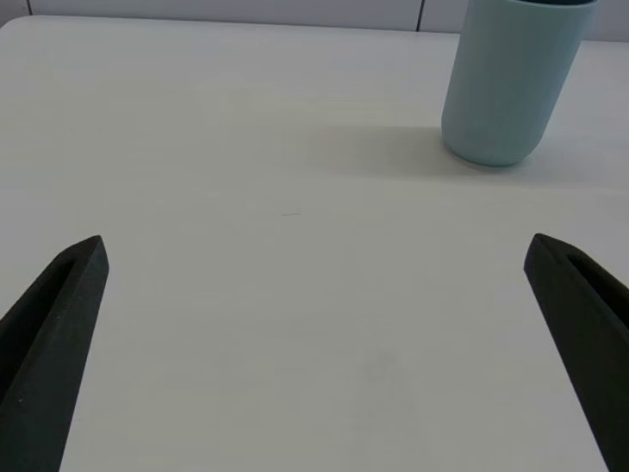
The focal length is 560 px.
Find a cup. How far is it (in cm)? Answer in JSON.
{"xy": [528, 13], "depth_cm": 29.7}
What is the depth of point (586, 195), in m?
0.35
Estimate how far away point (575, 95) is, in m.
0.47
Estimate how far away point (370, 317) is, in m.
0.26
